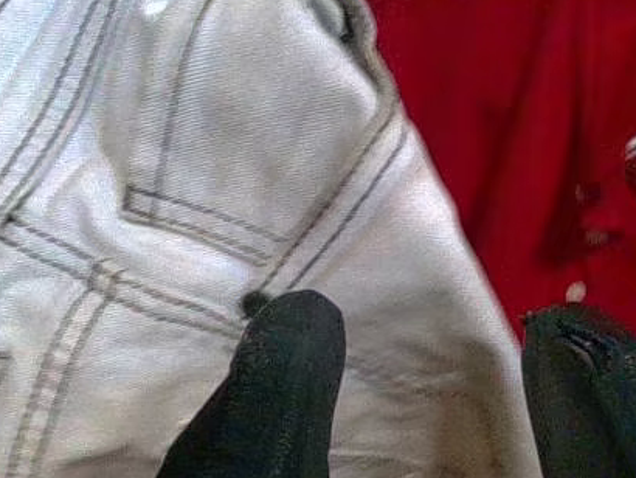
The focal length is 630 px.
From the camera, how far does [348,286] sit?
154 mm

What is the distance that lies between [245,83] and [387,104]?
0.110 ft

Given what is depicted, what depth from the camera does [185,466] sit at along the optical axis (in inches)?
2.63

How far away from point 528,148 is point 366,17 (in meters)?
0.152

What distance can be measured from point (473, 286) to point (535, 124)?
183mm

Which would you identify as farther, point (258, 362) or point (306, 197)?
point (306, 197)

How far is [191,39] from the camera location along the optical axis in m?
0.157

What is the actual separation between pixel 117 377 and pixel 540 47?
233 mm

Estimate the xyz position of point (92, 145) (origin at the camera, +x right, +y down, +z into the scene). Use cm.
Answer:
(-5.5, -2.3, 16.4)

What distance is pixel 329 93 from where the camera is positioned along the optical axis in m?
0.150

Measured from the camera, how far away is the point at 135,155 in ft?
0.531

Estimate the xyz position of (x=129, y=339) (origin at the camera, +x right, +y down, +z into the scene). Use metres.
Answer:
(-0.048, 0.026, 0.165)

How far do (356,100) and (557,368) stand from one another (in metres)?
0.086

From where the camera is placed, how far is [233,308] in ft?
0.529

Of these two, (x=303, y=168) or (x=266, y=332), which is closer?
(x=266, y=332)

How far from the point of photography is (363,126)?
0.148m

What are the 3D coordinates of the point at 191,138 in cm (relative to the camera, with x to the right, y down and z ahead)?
(-3.0, -2.4, 15.8)

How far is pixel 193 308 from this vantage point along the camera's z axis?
16.2 centimetres

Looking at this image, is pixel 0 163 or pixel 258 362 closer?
pixel 258 362

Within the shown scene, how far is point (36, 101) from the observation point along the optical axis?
168 mm

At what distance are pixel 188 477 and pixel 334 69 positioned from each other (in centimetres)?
10.8
